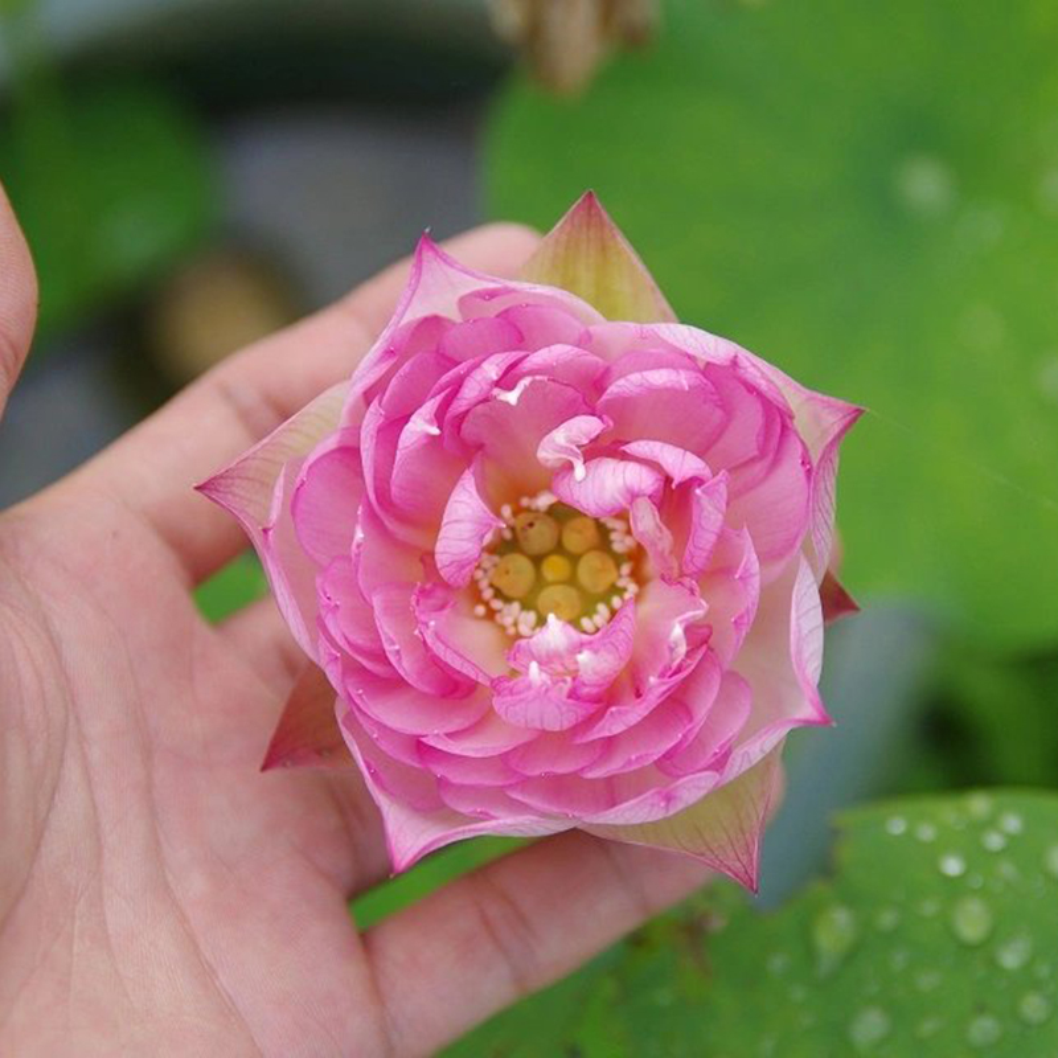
### Could you estimate how far the lotus flower center is from the camera, in centimetres?
31 cm

### will need to grip the lotus flower center, how wide is it
Use centimetres.
2 cm

